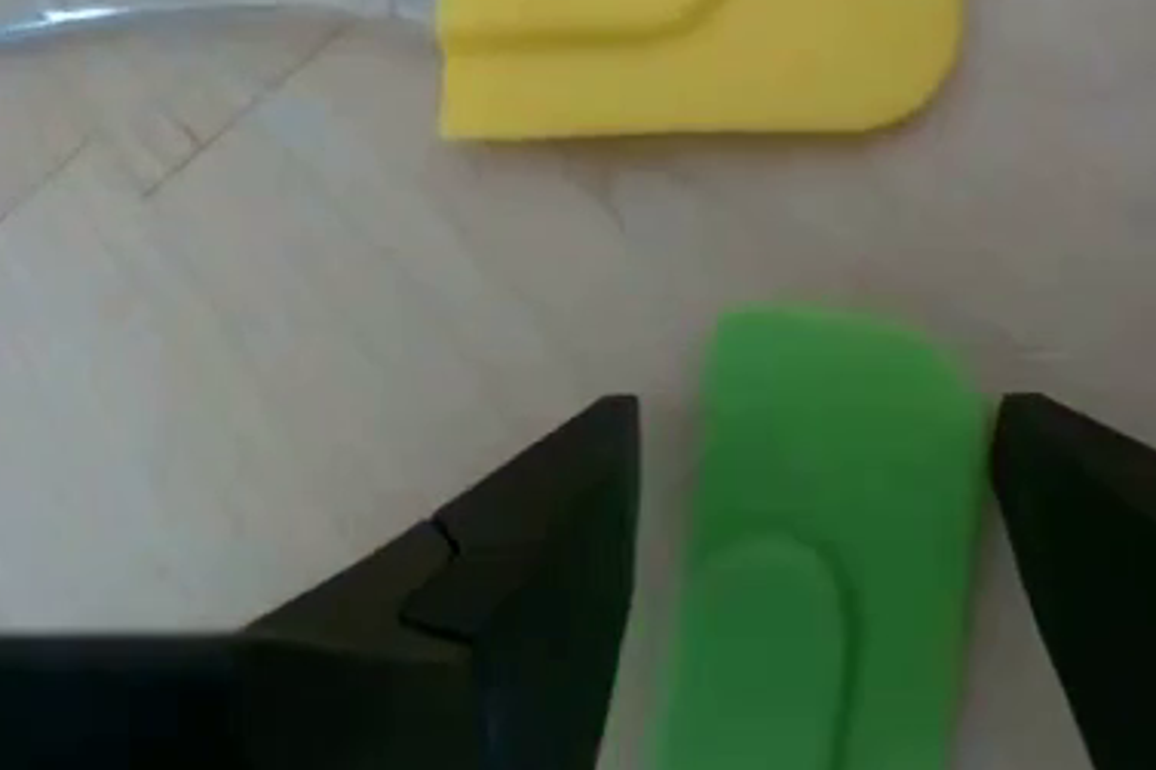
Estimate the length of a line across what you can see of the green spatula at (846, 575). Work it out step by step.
Actual span ≈ 3.2 cm
Opposite edges: (689, 553), (965, 592)
Span in the image = sqrt((965 - 689)^2 + (592 - 553)^2) = 279 px
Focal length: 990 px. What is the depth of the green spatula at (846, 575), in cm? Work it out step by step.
Depth = focal length * actual span / span in the image = 990 * 3.2 / 279 = 11.4 cm
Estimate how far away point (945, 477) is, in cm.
11.4
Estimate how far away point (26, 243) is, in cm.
13.1
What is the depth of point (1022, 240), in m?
0.116
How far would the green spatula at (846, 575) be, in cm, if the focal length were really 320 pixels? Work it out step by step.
Depth = focal length * actual span / span in the image = 320 * 3.2 / 279 = 3.7 cm
